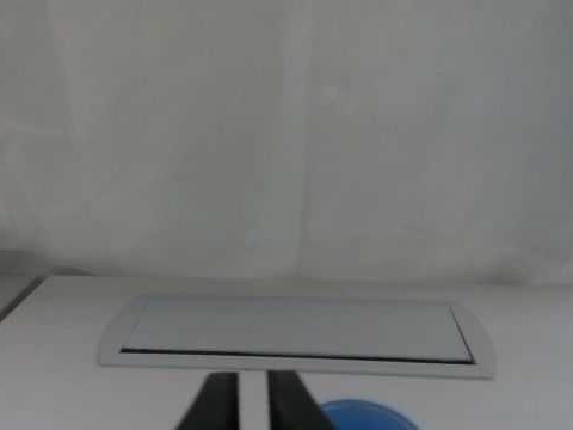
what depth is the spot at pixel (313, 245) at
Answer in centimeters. 57.3 centimeters
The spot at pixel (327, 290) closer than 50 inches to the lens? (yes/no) yes
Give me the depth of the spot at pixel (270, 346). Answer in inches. 17.9 inches
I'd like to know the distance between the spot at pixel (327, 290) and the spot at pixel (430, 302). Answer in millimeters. 101 millimeters
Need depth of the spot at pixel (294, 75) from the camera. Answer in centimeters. 50.1 centimeters
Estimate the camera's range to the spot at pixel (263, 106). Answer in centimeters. 51.5 centimeters
